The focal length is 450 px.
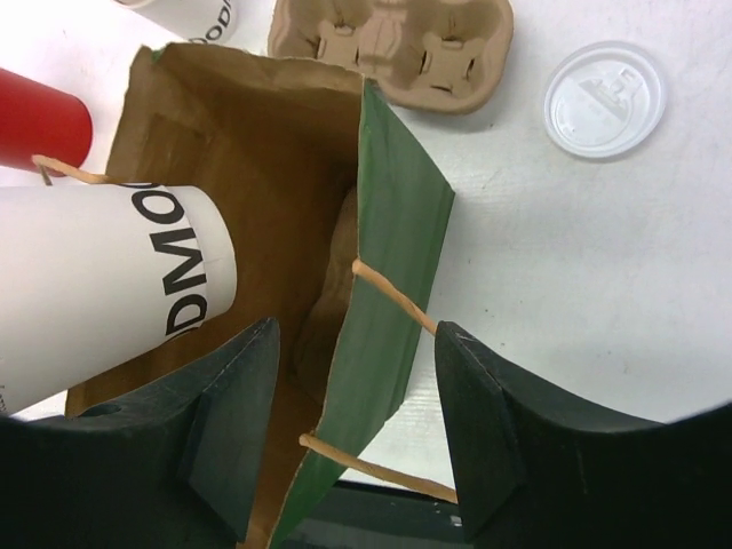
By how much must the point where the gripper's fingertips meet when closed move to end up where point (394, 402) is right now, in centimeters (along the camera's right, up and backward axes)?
(2.9, -9.4, -24.3)

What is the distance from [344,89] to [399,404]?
1.034 ft

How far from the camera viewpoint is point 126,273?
15.1cm

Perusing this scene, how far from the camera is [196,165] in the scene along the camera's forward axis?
0.242 m

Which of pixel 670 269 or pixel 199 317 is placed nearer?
pixel 199 317

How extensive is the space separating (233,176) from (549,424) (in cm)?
25.1

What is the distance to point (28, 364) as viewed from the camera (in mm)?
130

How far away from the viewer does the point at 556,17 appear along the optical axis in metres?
0.391

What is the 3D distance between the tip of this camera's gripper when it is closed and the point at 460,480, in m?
0.057

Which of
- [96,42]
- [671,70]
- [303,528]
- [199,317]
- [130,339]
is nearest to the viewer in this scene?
[130,339]

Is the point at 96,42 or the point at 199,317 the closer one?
the point at 199,317

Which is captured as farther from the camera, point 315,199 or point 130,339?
point 315,199

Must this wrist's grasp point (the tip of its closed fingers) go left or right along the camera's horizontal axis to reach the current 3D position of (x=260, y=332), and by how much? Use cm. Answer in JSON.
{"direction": "left", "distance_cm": 2.6}

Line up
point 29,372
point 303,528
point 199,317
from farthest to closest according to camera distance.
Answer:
1. point 303,528
2. point 199,317
3. point 29,372

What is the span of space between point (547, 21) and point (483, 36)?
0.199 ft

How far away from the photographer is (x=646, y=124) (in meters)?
0.363

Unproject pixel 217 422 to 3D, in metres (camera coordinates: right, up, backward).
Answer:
(-0.028, -0.029, -0.087)

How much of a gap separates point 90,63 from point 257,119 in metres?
0.426

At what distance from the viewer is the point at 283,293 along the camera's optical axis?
379 mm

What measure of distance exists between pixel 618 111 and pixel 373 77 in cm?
20.7

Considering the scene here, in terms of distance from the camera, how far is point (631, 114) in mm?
367

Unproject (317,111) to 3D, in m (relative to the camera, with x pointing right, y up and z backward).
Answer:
(-0.024, 0.084, -0.235)

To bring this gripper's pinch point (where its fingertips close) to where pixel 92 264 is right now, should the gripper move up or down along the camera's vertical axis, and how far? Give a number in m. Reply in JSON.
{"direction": "up", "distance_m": 0.021}

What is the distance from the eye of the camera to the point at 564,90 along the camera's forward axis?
0.383m

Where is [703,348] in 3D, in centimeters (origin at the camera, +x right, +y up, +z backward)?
(27.4, -6.1, -35.8)

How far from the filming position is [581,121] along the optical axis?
0.380 m
